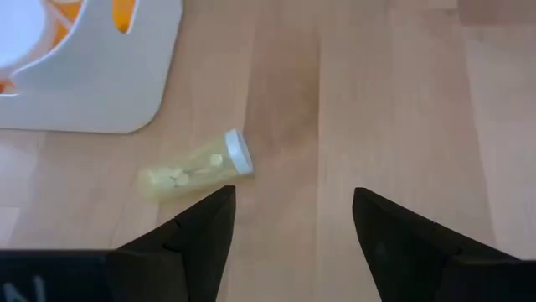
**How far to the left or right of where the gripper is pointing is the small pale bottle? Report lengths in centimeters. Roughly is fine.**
4 left

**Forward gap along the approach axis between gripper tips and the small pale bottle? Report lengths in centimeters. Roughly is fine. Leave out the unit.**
5

